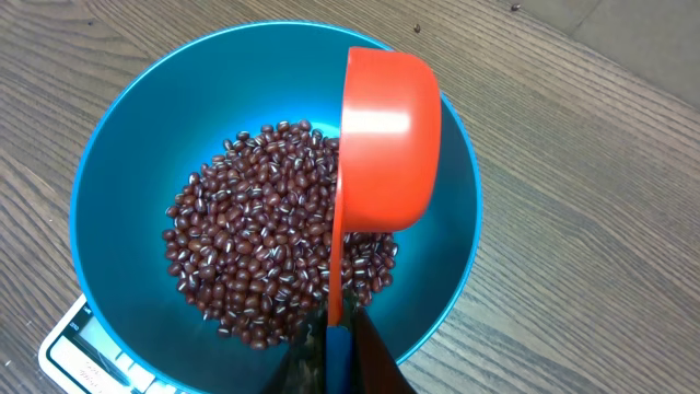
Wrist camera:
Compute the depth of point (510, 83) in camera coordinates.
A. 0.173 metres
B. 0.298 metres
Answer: B
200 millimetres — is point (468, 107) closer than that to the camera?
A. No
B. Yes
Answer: A
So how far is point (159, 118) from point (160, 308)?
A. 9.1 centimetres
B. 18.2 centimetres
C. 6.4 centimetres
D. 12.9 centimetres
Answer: A
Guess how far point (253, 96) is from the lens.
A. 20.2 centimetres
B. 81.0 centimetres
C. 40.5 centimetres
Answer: A
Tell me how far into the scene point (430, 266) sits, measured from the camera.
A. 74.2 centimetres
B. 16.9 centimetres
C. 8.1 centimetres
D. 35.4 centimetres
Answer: B
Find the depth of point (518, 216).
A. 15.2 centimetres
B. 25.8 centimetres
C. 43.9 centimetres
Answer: B
